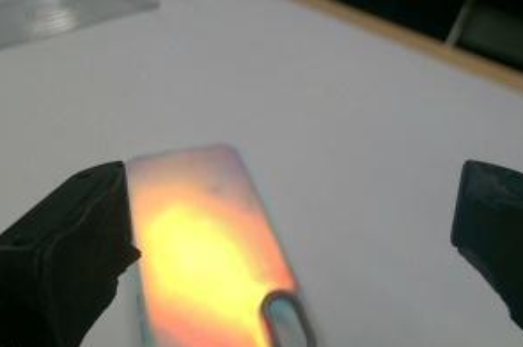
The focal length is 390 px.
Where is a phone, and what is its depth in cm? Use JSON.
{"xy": [224, 317], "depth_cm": 17.7}
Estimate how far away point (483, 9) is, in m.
1.449
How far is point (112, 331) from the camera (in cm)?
16.8
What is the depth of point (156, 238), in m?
0.204
